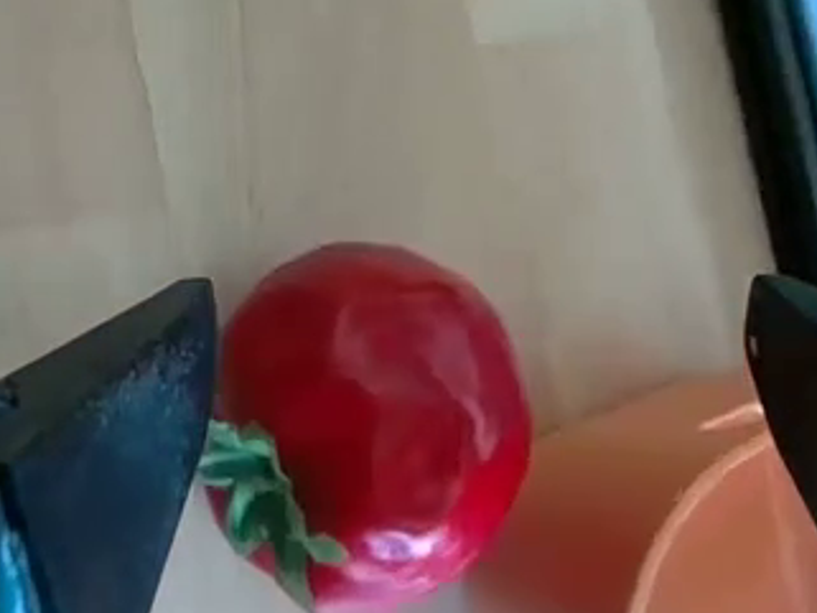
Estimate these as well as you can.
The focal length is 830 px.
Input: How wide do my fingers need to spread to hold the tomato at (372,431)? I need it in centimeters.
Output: 6.3 cm
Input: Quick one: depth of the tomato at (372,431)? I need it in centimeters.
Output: 13.9 cm
